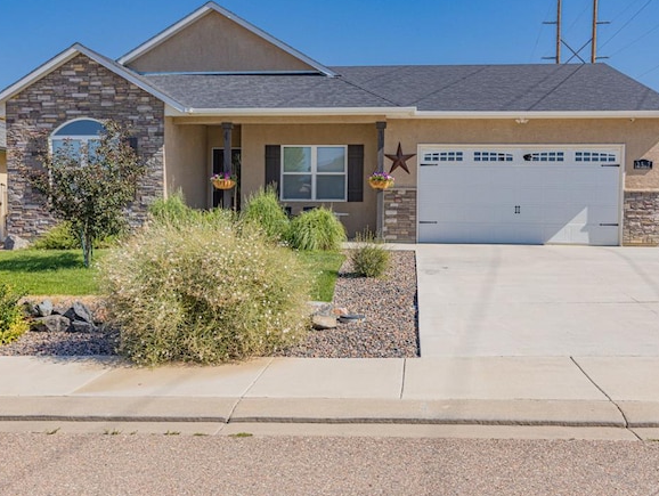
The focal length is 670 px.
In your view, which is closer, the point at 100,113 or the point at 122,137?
the point at 122,137

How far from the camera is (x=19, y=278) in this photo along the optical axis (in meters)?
11.0

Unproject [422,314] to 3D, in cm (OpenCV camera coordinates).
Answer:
(126, 90, 911)

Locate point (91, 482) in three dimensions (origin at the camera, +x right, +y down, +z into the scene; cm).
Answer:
(-151, 149, 427)

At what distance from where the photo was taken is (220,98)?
17.4m

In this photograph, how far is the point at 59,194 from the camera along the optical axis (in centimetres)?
1134

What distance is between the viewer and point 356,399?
577cm

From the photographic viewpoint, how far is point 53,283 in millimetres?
10633

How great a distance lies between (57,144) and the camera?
16.8 m

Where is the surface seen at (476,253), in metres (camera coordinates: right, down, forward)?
(3.27, 0.13, 14.96)

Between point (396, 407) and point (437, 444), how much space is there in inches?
29.0

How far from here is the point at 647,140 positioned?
54.5 ft

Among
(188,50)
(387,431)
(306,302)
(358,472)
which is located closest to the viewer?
(358,472)

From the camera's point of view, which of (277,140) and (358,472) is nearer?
(358,472)

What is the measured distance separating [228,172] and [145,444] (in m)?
12.6

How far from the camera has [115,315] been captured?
715 centimetres

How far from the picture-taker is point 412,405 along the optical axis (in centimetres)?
561

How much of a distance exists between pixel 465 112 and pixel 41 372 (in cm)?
1256

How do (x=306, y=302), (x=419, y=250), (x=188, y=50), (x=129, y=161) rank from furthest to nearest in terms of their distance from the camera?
(x=188, y=50) > (x=419, y=250) > (x=129, y=161) > (x=306, y=302)

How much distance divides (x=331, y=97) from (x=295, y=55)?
302 cm

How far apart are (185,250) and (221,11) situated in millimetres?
14048

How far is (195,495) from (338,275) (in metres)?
7.84
